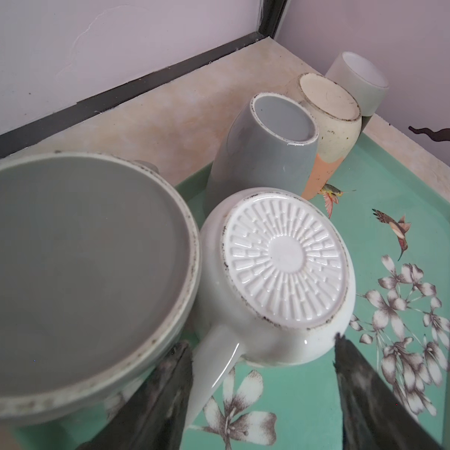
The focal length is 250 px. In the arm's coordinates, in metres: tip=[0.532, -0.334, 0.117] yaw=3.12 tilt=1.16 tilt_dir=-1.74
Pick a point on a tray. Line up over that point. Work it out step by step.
Tray: pixel (293, 417)
Where the gripper would land: (249, 365)
Gap right in the picture: about 0.056 m
Gap up in the picture: about -0.015 m
Picture right, in the arm's axes = (cos(yaw), sin(yaw)) = (cos(3.12), sin(3.12)) = (-1.000, 0.022)
Picture up, in the arm's axes = (-sin(yaw), cos(yaw)) = (-0.022, -1.000)
Move = gap right * picture right + gap up * picture up = 0.056 * (-1.000, 0.022) + (-0.015) * (-0.022, -1.000) = (-0.056, 0.016) m
Goal = tip + move = (0.532, -0.334) + (-0.056, 0.016) = (0.476, -0.318) m
Length of the move = sqrt((-0.056)^2 + 0.016^2) = 0.058 m
Lined up already (within 0.02 m)? 0.058 >= 0.02, so no
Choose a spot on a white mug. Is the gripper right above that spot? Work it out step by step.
White mug: pixel (273, 306)
Where the gripper would land: (249, 365)
Gap right in the picture: about 0.007 m
Gap up in the picture: about 0.019 m
Picture right, in the arm's axes = (cos(yaw), sin(yaw)) = (cos(3.12), sin(3.12)) = (-1.000, 0.022)
Picture up, in the arm's axes = (-sin(yaw), cos(yaw)) = (-0.022, -1.000)
Move = gap right * picture right + gap up * picture up = 0.007 * (-1.000, 0.022) + 0.019 * (-0.022, -1.000) = (-0.007, -0.019) m
Goal = tip + move = (0.532, -0.334) + (-0.007, -0.019) = (0.525, -0.353) m
Length of the move = sqrt((-0.007)^2 + (-0.019)^2) = 0.02025 m
Lined up (within 0.02 m)? 0.02025 >= 0.02, so no
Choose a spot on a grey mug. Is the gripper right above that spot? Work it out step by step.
Grey mug: pixel (268, 150)
Where the gripper would land: (249, 365)
Gap right in the picture: about 0.005 m
Gap up in the picture: about 0.119 m
Picture right, in the arm's axes = (cos(yaw), sin(yaw)) = (cos(3.12), sin(3.12)) = (-1.000, 0.022)
Picture up, in the arm's axes = (-sin(yaw), cos(yaw)) = (-0.022, -1.000)
Move = gap right * picture right + gap up * picture up = 0.005 * (-1.000, 0.022) + 0.119 * (-0.022, -1.000) = (-0.008, -0.119) m
Goal = tip + move = (0.532, -0.334) + (-0.008, -0.119) = (0.524, -0.453) m
Length of the move = sqrt((-0.008)^2 + (-0.119)^2) = 0.119 m
Lined up (within 0.02 m)? 0.119 >= 0.02, so no
